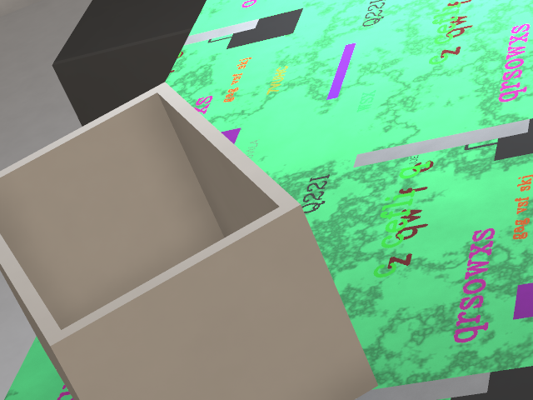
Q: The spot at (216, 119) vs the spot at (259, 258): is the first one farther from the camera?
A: Yes
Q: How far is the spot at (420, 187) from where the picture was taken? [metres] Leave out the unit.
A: 1.45
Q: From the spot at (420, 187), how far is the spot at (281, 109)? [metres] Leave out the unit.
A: 0.27
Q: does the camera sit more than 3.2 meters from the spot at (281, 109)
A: No
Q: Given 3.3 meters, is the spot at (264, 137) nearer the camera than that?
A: Yes
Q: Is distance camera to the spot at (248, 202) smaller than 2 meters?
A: Yes
